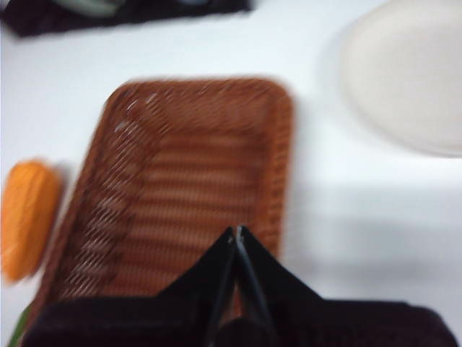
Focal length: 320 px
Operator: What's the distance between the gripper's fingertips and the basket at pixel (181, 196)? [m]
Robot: 0.234 m
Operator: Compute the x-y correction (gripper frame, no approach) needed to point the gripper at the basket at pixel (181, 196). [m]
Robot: left 0.060 m and down 0.078 m
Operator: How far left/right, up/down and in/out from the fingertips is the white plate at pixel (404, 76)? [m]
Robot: right 0.171 m, up 0.043 m and forward 0.243 m
